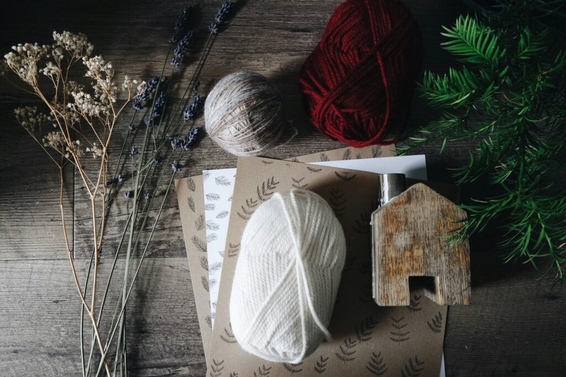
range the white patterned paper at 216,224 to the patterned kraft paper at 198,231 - 19 millimetres.
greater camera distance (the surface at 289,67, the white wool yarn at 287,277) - The surface at 289,67.
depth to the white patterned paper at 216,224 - 499 millimetres.
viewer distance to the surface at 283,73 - 506 millimetres.
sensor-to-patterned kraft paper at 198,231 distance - 499 millimetres.
